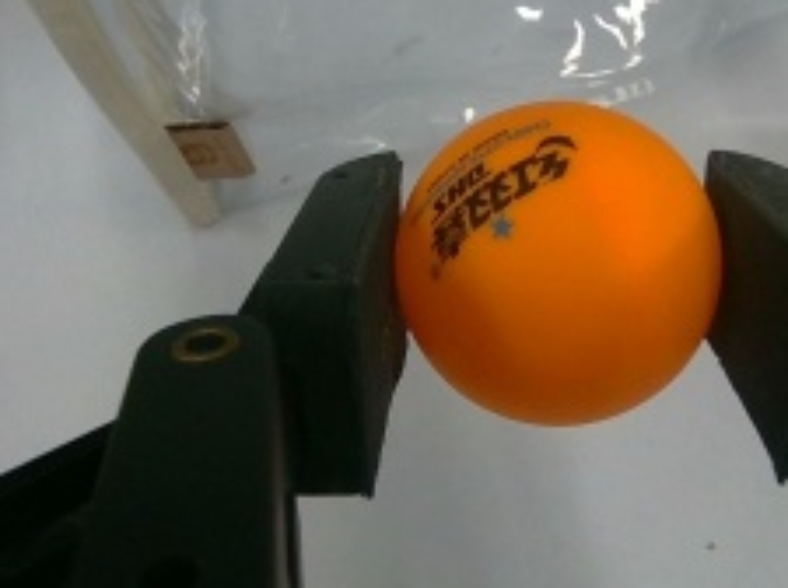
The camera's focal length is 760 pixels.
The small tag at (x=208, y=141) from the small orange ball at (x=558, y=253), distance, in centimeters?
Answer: around 16.1 centimeters
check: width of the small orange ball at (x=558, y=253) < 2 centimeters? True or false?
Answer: false
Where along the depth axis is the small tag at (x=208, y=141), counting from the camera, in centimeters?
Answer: around 21.7 centimeters
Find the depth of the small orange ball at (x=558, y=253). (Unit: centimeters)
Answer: around 8.7 centimeters
